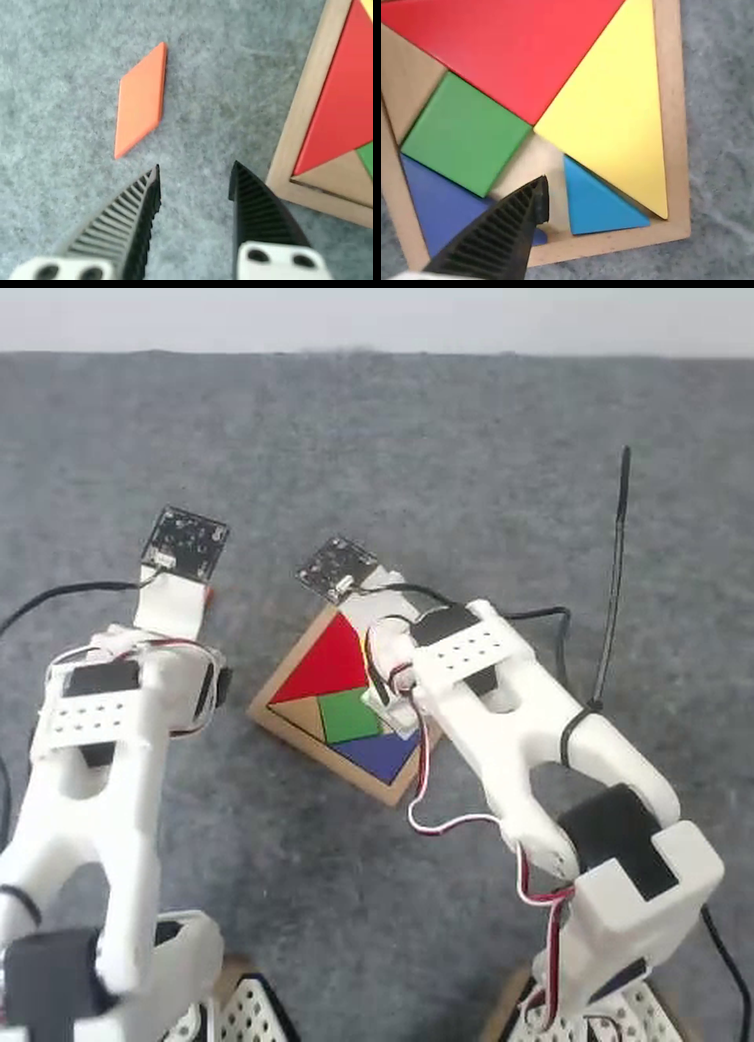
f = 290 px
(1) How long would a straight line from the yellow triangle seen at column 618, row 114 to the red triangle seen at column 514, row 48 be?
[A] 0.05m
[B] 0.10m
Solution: A
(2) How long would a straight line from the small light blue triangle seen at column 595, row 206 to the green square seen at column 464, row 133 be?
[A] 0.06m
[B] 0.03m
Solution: A
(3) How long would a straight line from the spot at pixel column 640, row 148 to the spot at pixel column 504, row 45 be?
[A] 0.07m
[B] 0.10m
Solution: A
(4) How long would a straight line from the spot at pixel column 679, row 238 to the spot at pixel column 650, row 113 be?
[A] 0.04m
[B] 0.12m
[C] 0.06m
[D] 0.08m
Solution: C
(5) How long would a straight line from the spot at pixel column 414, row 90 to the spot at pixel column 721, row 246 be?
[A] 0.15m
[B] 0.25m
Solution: A
